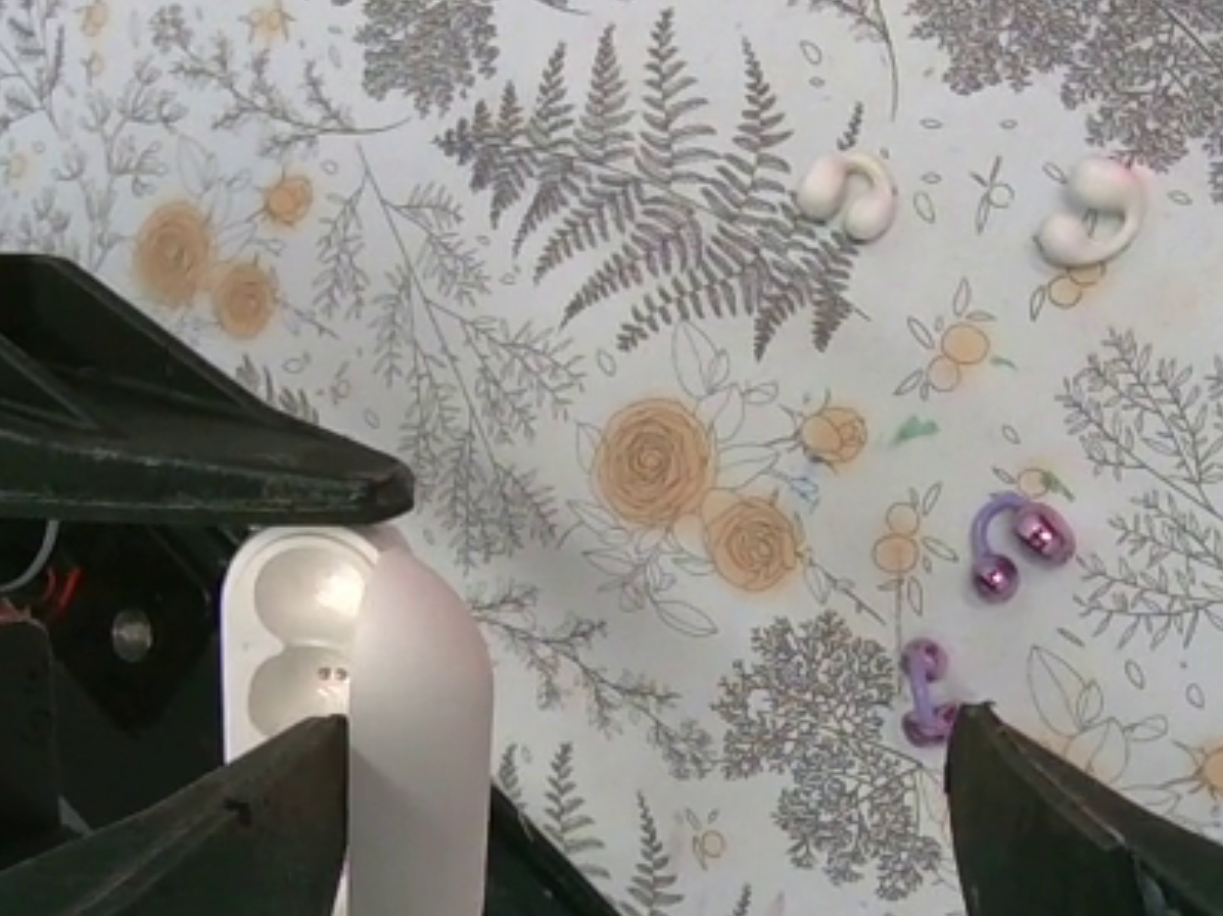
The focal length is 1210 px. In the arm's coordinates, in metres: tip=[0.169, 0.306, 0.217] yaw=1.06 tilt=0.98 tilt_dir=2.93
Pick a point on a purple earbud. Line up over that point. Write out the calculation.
Purple earbud: at (1043, 531)
Spot straight below the gripper: (956, 690)
Offset right in the picture ≈ 0.026 m
Offset up in the picture ≈ 0.042 m
Picture right, in the arm's axes = (cos(yaw), sin(yaw)) = (cos(1.06), sin(1.06)) = (0.489, 0.872)
Picture up, in the arm's axes = (-sin(yaw), cos(yaw)) = (-0.872, 0.489)
Move = offset right * picture right + offset up * picture up = 0.026 * (0.489, 0.872) + 0.042 * (-0.872, 0.489) = (-0.024, 0.043) m
Target = tip + move = (0.169, 0.306) + (-0.024, 0.043) = (0.145, 0.349) m
Distance to move = sqrt((-0.024)^2 + 0.043^2) = 0.049 m
Already lined up (within 0.02 m)? 0.049 >= 0.02, so no
